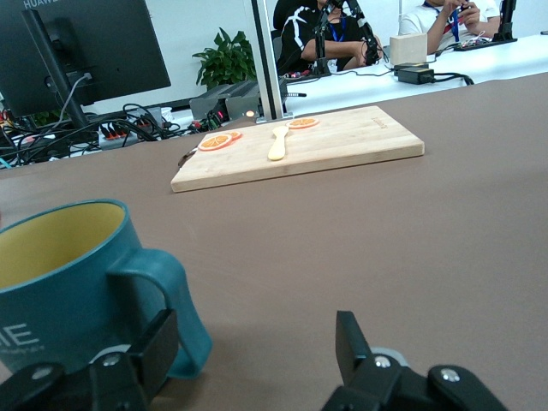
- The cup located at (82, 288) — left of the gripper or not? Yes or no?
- Yes
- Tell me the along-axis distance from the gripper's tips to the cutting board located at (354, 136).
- About 32.8 cm
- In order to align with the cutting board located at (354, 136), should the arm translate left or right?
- Right
